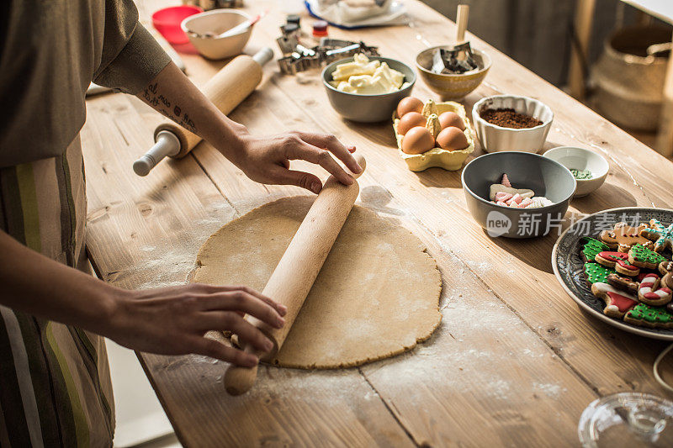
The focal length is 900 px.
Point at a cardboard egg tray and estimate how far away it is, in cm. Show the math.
Location: (438, 152)
Opposite edges: (412, 171), (464, 108)
Size in pixels = sqrt((464 - 412)^2 + (171 - 108)^2) = 82 px
Actual size ≈ 12.3 cm
Depth = focal length * actual size / size in pixels = 900 * 12.3 / 82 = 135.0 cm
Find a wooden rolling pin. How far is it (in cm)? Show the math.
Location: (299, 269)
Opposite edges: (233, 393), (359, 155)
Size in pixels = sqrt((359 - 233)^2 + (393 - 155)^2) = 269 px
Actual size ≈ 34.3 cm
Depth = focal length * actual size / size in pixels = 900 * 34.3 / 269 = 114.8 cm
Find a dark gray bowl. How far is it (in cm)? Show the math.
Location: (519, 178)
Opposite edges: (463, 187), (571, 197)
Size in pixels = sqrt((571 - 463)^2 + (197 - 187)^2) = 108 px
Actual size ≈ 15.0 cm
Depth = focal length * actual size / size in pixels = 900 * 15.0 / 108 = 125.0 cm
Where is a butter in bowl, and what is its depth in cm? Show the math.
Location: (367, 86)
Opposite edges: (325, 89), (414, 83)
Size in pixels = sqrt((414 - 325)^2 + (89 - 83)^2) = 89 px
Actual size ≈ 14.6 cm
Depth = focal length * actual size / size in pixels = 900 * 14.6 / 89 = 147.6 cm
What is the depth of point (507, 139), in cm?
134.8
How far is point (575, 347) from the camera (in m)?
1.083
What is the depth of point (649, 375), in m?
1.048
